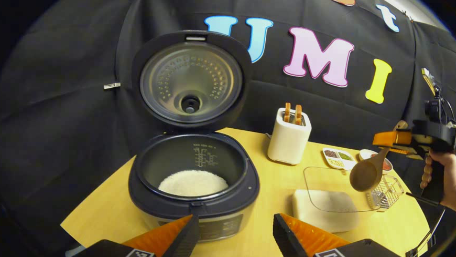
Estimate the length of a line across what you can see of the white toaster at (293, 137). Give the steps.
Actual size ≈ 12.2 cm
Edges: (272, 132), (307, 141)
Size in pixels = √((307 - 272)² + (141 - 132)²) = 36 px
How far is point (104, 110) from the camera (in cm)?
67.7
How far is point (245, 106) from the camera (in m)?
0.800
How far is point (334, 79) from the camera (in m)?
0.679
